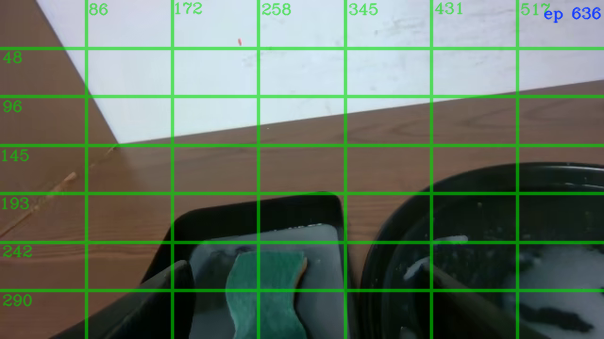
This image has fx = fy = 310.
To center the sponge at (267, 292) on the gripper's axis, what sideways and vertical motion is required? Left by 2.9 centimeters and down by 13.0 centimeters
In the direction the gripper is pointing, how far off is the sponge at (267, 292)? 11.1 centimeters
